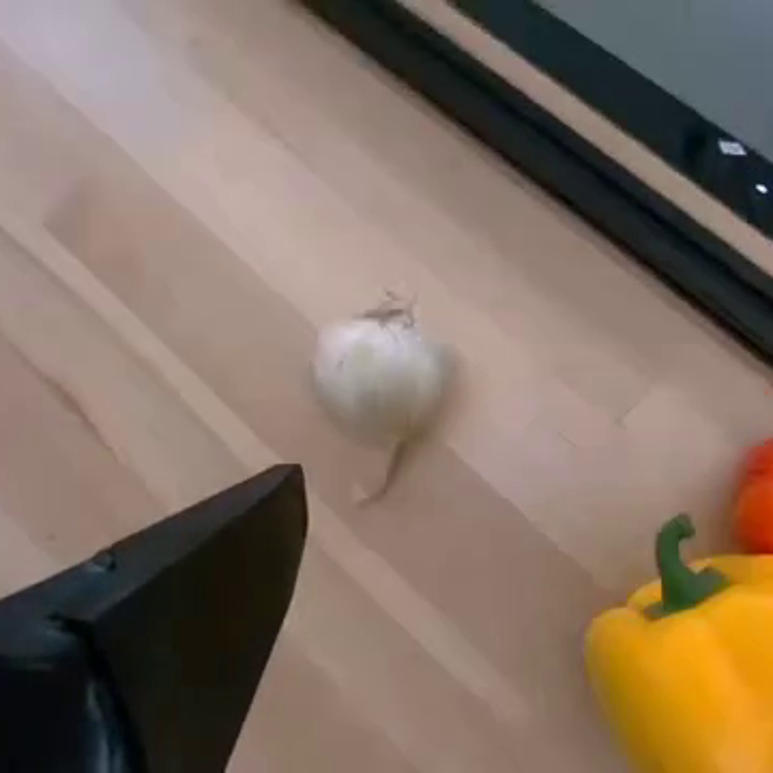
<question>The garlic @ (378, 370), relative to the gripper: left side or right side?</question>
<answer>left</answer>
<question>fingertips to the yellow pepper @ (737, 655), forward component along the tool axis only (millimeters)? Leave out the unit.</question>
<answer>49</answer>
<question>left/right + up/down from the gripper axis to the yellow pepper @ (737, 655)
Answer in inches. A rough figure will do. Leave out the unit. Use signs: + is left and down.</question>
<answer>[-2, 3]</answer>
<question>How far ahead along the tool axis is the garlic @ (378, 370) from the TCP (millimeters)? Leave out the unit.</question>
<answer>120</answer>
